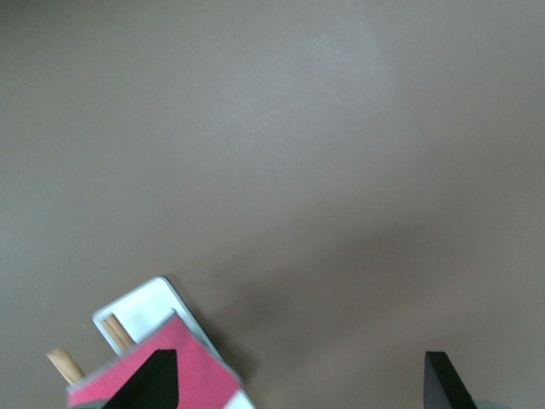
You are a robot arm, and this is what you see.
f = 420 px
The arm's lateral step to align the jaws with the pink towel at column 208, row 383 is 12.0 centimeters to the left.
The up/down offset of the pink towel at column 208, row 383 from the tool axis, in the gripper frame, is 16.0 centimeters down.
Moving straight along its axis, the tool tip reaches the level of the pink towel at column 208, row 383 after 26.8 centimeters.
